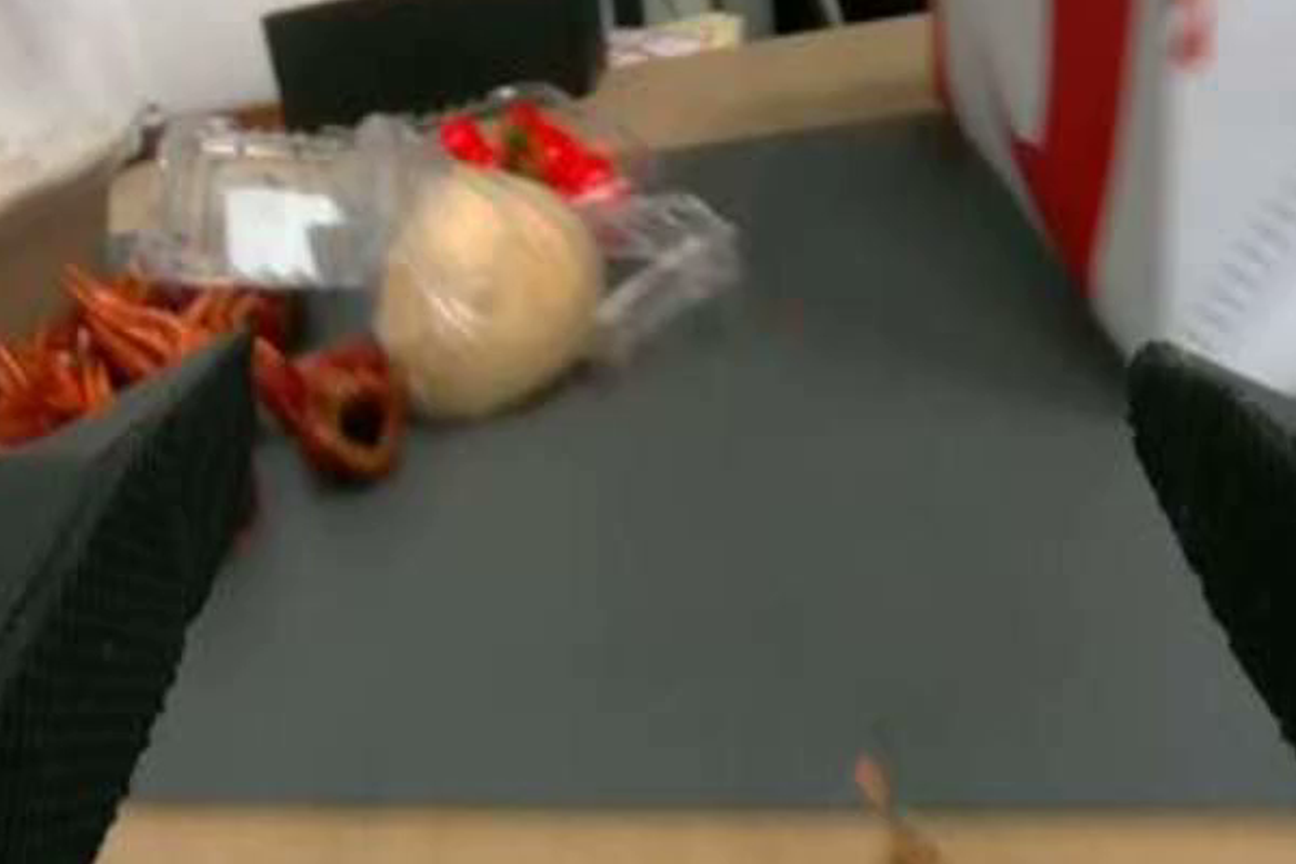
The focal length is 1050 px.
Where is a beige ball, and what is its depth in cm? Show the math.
Pixel: (491, 286)
Opposite edges: (385, 274), (591, 325)
Apparent span = √((591 − 385)² + (325 − 274)²) = 212 px
Actual span ≈ 6.8 cm
Distance = focal length × actual span / apparent span = 1050 × 6.8 / 212 = 33.7 cm
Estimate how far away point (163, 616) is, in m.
0.09
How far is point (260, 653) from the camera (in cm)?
26.0
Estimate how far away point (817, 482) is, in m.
0.27
